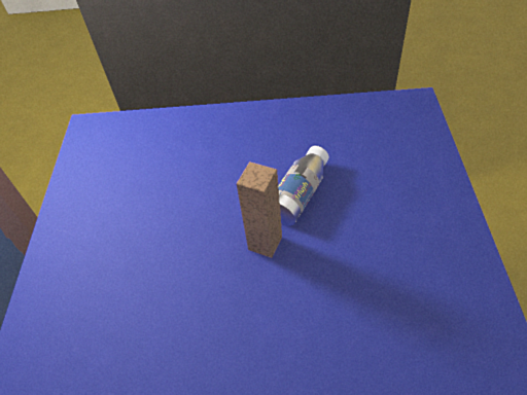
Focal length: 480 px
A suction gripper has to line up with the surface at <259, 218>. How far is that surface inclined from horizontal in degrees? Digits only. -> 90
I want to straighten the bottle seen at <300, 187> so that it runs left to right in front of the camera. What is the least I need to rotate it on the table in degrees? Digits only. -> 61
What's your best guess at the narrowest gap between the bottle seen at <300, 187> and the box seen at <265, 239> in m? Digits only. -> 0.017
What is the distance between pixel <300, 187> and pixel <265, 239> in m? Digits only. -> 0.088
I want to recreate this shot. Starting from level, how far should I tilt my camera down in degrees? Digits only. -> 51
